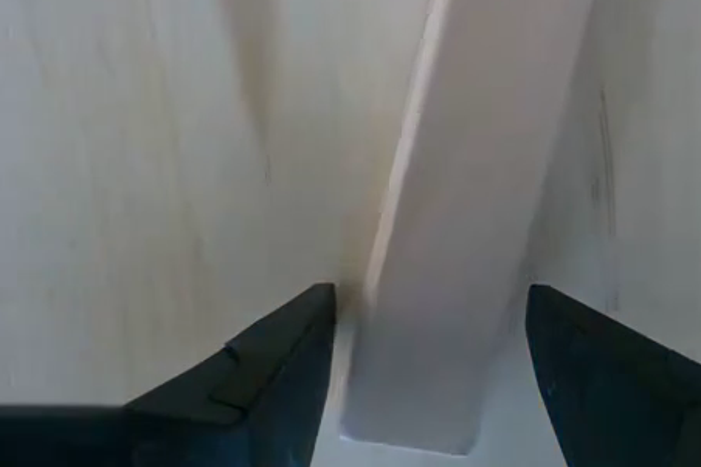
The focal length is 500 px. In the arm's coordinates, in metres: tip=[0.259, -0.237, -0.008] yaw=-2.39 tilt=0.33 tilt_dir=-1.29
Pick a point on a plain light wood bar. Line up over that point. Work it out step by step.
Plain light wood bar: at (475, 172)
Going straight down, the gripper lands at: (439, 310)
Gap right in the picture ~ 0.006 m
Gap up in the picture ~ 0.030 m
Picture right, in the arm's axes = (cos(yaw), sin(yaw)) = (cos(-2.39), sin(-2.39)) = (-0.731, -0.683)
Picture up, in the arm's axes = (-sin(yaw), cos(yaw)) = (0.683, -0.731)
Move = gap right * picture right + gap up * picture up = 0.006 * (-0.731, -0.683) + 0.030 * (0.683, -0.731) = (0.016, -0.026) m
Target = tip + move = (0.259, -0.237) + (0.016, -0.026) = (0.275, -0.263) m
Distance to move = sqrt(0.016**2 + (-0.026)**2) = 0.031 m
Lined up already (within 0.02 m)? 0.031 >= 0.02, so no
